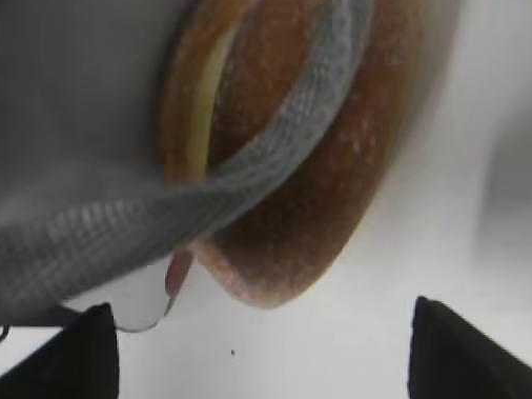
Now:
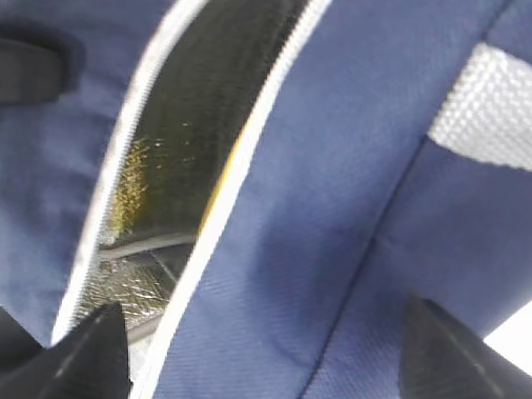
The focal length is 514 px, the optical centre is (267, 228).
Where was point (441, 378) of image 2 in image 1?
on the gripper
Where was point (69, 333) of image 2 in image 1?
on the gripper
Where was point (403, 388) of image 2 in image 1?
on the gripper
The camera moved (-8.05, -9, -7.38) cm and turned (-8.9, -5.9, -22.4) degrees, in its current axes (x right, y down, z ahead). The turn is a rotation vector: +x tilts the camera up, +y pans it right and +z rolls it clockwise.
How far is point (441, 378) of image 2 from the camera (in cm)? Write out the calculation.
Match in image 1: it moves with the camera, so can't triangulate
Estimated depth ~ 9.7 cm
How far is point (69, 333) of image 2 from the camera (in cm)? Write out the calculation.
Match in image 1: it moves with the camera, so can't triangulate
Estimated depth ~ 10.2 cm
